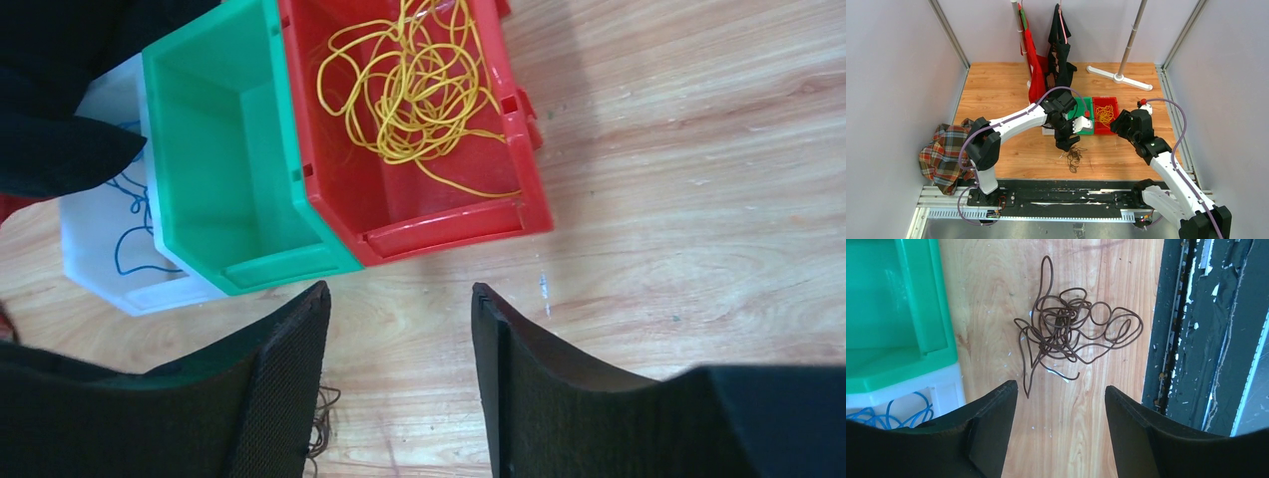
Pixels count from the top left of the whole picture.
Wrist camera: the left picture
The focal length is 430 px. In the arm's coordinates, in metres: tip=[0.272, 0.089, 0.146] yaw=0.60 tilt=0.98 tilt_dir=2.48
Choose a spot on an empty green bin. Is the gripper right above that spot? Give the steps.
Empty green bin: at (231, 148)
Going straight down, the gripper lands at: (498, 277)
Error right in the picture ≈ -0.209 m
Error up in the picture ≈ 0.100 m
Picture right, in the arm's axes = (cos(yaw), sin(yaw)) = (cos(0.60), sin(0.60)) = (0.825, 0.565)
Picture up, in the arm's axes = (-sin(yaw), cos(yaw)) = (-0.565, 0.825)
Move = error right · picture right + error up · picture up = -0.209 · (0.825, 0.565) + 0.100 · (-0.565, 0.825) = (-0.229, -0.036) m
New position = tip + move = (0.272, 0.089) + (-0.229, -0.036) = (0.043, 0.053) m
Distance to move = √((-0.229)² + (-0.036)²) = 0.232 m
Lined up (within 0.02 m)? 0.232 ≥ 0.02, so no
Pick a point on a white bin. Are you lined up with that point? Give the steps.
White bin: at (94, 249)
Going straight down, the gripper lands at: (498, 277)
Error right in the picture ≈ -0.317 m
Error up in the picture ≈ 0.019 m
Picture right, in the arm's axes = (cos(yaw), sin(yaw)) = (cos(0.60), sin(0.60)) = (0.825, 0.565)
Picture up, in the arm's axes = (-sin(yaw), cos(yaw)) = (-0.565, 0.825)
Move = error right · picture right + error up · picture up = -0.317 · (0.825, 0.565) + 0.019 · (-0.565, 0.825) = (-0.272, -0.163) m
New position = tip + move = (0.272, 0.089) + (-0.272, -0.163) = (0.000, -0.074) m
Distance to move = √((-0.272)² + (-0.163)²) = 0.317 m
Lined up (within 0.02 m)? 0.317 ≥ 0.02, so no
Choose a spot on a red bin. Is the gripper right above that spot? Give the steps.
Red bin: at (440, 224)
Going straight down, the gripper lands at: (498, 277)
Error right in the picture ≈ -0.022 m
Error up in the picture ≈ 0.031 m
Picture right, in the arm's axes = (cos(yaw), sin(yaw)) = (cos(0.60), sin(0.60)) = (0.825, 0.565)
Picture up, in the arm's axes = (-sin(yaw), cos(yaw)) = (-0.565, 0.825)
Move = error right · picture right + error up · picture up = -0.022 · (0.825, 0.565) + 0.031 · (-0.565, 0.825) = (-0.036, 0.013) m
New position = tip + move = (0.272, 0.089) + (-0.036, 0.013) = (0.236, 0.102) m
Distance to move = √((-0.036)² + 0.013²) = 0.038 m
Lined up (within 0.02 m)? 0.038 ≥ 0.02, so no
